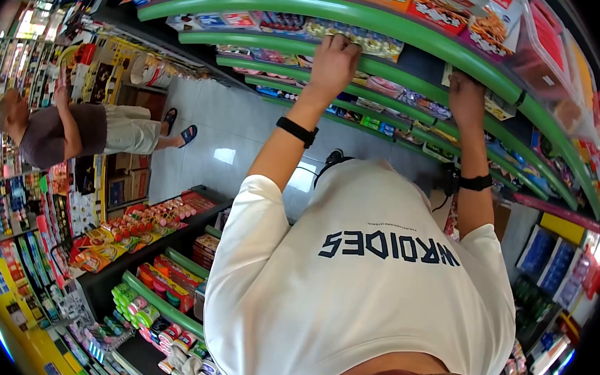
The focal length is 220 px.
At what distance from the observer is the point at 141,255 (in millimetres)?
722

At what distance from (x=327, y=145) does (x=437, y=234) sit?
1067mm

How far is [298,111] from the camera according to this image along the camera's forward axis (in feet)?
1.282

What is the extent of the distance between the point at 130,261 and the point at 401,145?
1.552m

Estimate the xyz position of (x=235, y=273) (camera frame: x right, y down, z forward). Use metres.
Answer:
(-0.079, 0.108, 0.246)

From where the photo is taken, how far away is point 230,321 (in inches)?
7.26

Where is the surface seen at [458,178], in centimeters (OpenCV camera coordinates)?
(32.0, -1.5, 35.1)

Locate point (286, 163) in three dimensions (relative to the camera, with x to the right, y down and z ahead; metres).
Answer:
(-0.024, -0.044, 0.398)

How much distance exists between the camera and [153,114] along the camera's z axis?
4.701ft

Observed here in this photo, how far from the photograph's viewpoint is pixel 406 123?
2.980ft

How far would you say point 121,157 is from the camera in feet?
4.382

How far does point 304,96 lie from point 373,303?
1.185 ft

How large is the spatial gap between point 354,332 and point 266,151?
0.326 meters

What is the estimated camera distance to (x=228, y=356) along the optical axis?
16.2 cm

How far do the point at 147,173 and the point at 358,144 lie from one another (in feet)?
6.067

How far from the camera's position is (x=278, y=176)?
1.307 ft

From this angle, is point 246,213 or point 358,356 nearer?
point 358,356

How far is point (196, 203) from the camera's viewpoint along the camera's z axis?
1322 mm

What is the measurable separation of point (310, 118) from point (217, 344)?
1.265ft
